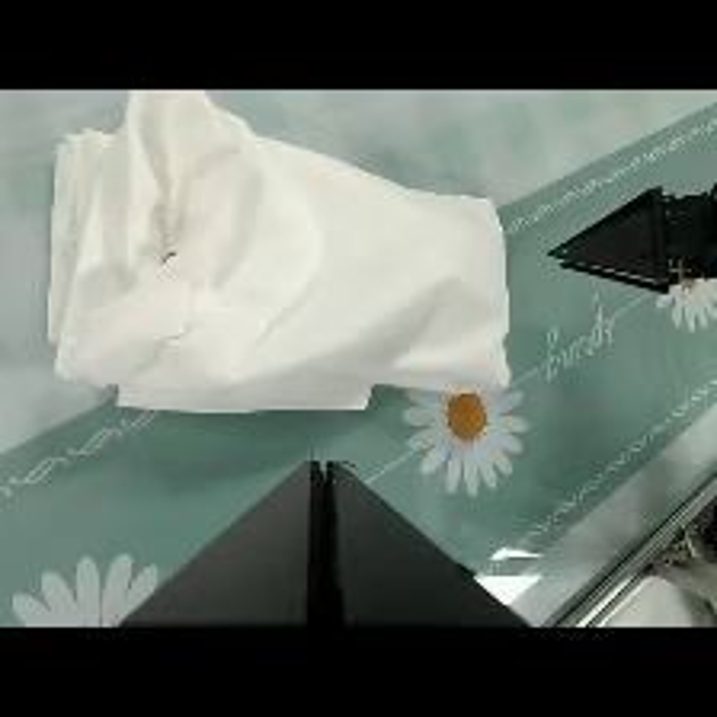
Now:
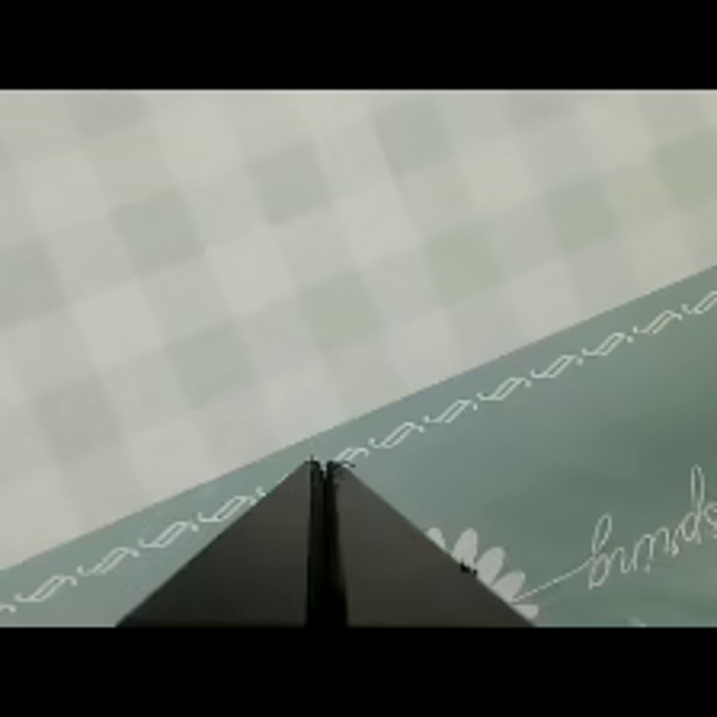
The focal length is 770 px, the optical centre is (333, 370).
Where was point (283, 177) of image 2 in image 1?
out of view
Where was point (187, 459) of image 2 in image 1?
out of view
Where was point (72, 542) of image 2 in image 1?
out of view
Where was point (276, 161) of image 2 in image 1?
out of view
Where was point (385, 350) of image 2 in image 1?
[19, 385]
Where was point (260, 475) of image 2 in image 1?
out of view
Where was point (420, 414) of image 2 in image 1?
[62, 446]
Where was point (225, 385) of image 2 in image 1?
out of view
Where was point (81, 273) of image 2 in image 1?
out of view
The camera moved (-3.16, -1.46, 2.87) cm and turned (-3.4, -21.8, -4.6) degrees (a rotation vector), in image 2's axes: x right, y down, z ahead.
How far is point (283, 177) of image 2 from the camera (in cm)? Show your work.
Match in image 1: out of view, so can't triangulate
Estimated depth ≈ 42.5 cm
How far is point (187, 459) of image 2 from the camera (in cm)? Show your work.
Match in image 1: out of view, so can't triangulate
Estimated depth ≈ 41.6 cm
